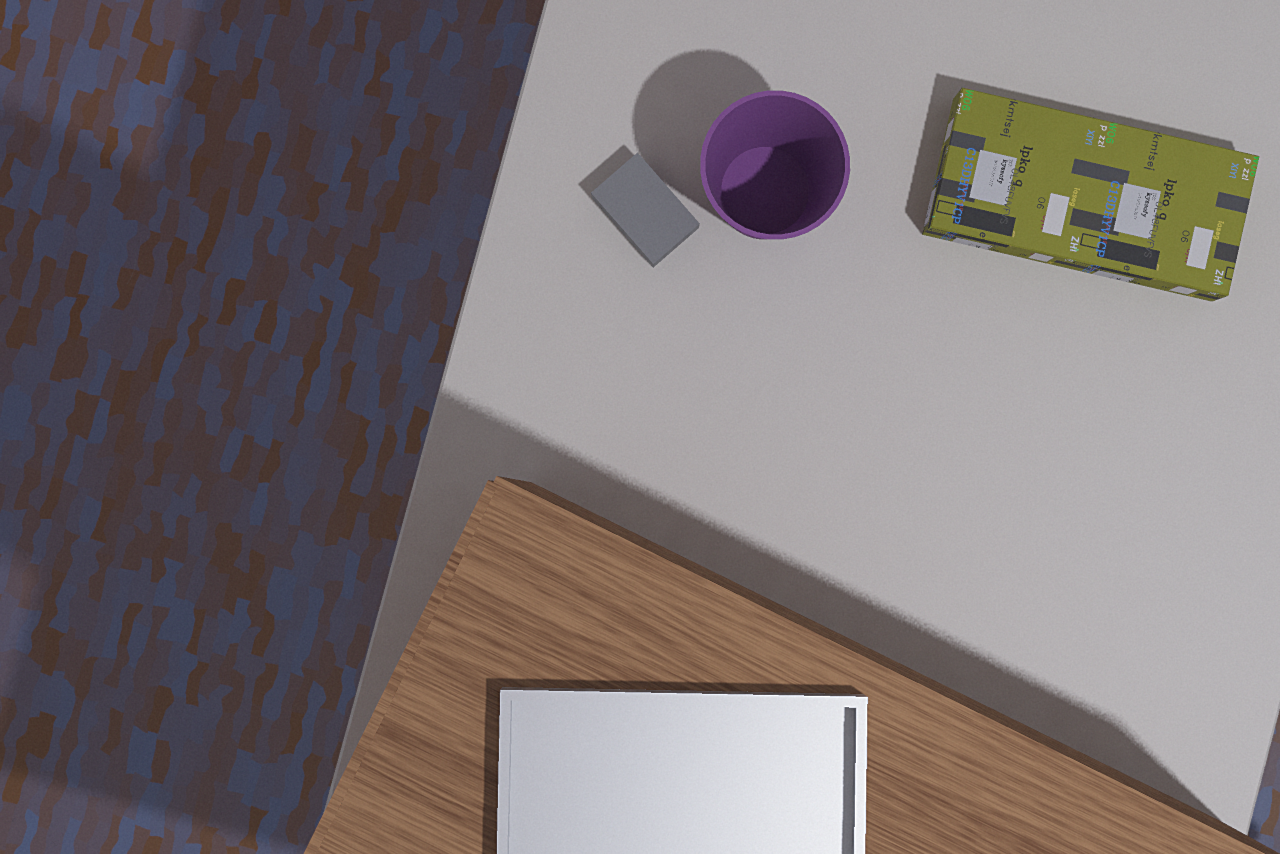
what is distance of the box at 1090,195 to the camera ~1.26 metres
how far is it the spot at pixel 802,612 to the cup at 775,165 ~0.28 metres
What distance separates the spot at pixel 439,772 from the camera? ~0.98 metres
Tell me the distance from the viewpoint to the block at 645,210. ~1.27 metres
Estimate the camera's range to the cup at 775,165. ~1.29 metres
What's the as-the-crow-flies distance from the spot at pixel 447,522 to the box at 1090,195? ~0.44 metres
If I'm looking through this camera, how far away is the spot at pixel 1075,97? ~1.30 metres
